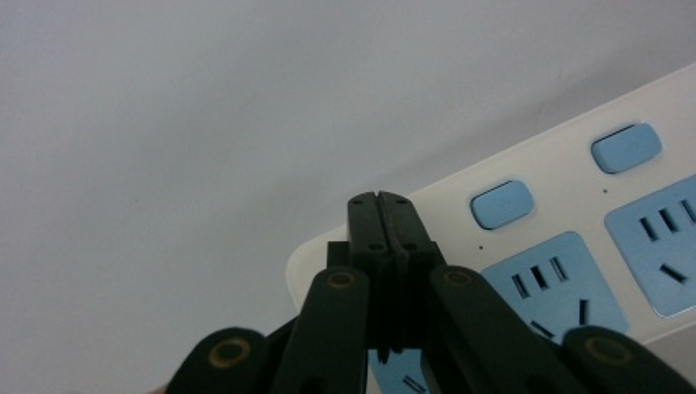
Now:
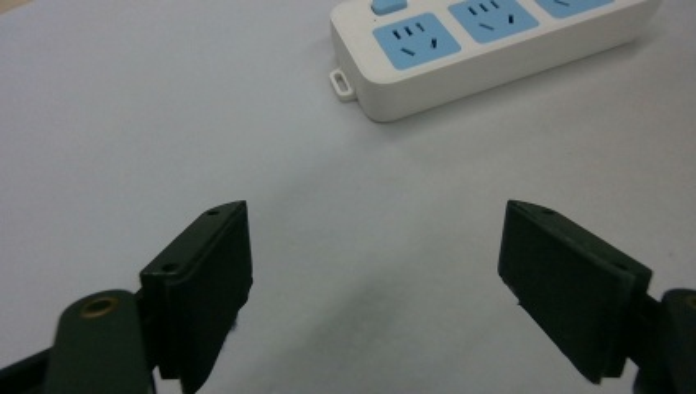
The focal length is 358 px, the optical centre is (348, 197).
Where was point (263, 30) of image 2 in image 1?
[189, 199]
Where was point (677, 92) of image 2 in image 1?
out of view
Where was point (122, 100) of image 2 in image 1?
[17, 346]
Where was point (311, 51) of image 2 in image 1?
[266, 252]
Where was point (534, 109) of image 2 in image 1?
hidden
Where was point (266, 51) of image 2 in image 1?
[201, 249]
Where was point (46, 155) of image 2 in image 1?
out of view
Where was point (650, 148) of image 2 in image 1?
out of view
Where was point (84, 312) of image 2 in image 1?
on the gripper
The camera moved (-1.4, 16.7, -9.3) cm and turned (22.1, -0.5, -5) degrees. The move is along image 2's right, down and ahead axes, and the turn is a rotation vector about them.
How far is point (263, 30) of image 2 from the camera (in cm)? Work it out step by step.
In image 1: (189, 199)
Lens distortion: small
Corrected for the turn = (189, 199) rotated by (-22.1, 0.5, 5) degrees = (175, 329)
Disparity in y = 329 - 30 = 299 px
Pixels from centre = 329 - 197 = 132 px
Depth = (focal length · move down - pixels from centre · move ahead) / disparity = (358 · 16.7 - 132 · (-9.3)) / 299 = (5978.6 - (-1227.6)) / 299 = 7206.2 / 299 = 24.1 cm
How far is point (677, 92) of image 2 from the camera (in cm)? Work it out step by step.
In image 1: out of view, so can't triangulate
Estimated depth ≈ 18.7 cm
